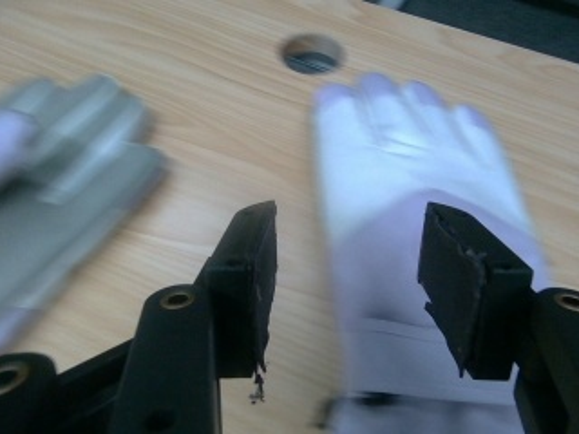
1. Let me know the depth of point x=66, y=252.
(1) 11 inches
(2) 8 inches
(2) 8 inches
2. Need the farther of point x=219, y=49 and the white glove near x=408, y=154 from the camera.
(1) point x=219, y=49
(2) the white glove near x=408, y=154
(1) point x=219, y=49
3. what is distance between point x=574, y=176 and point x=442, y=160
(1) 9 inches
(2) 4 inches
(2) 4 inches
